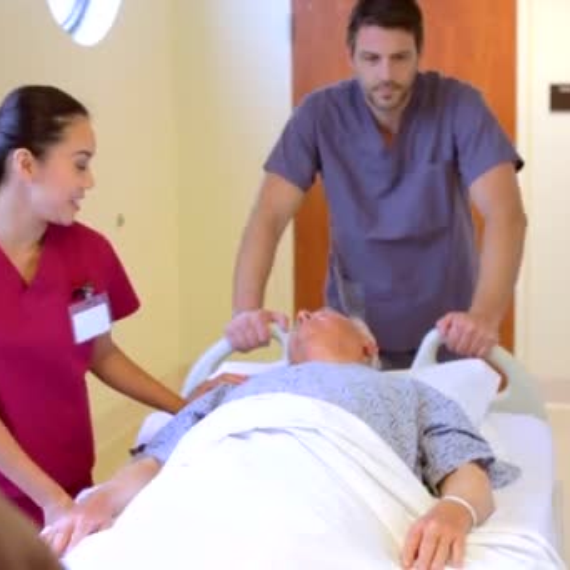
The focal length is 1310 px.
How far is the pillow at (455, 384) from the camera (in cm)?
255.3
